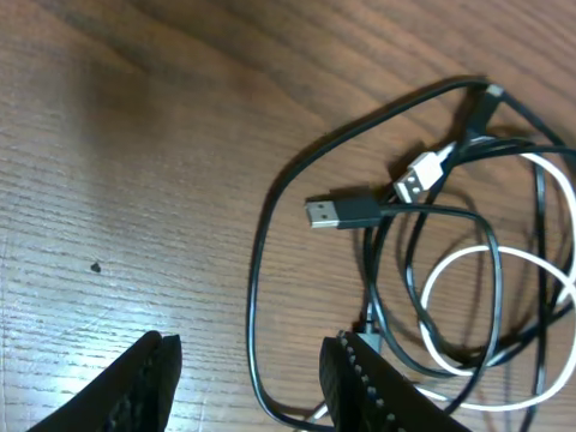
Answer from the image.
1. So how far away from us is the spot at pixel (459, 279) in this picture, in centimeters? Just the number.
23
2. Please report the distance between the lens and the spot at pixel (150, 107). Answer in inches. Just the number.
6
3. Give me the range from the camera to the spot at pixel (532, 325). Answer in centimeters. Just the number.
27
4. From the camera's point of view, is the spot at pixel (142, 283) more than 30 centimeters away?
No.
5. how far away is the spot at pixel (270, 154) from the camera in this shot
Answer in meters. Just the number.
0.17
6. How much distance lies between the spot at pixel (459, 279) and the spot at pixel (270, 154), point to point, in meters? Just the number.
0.14
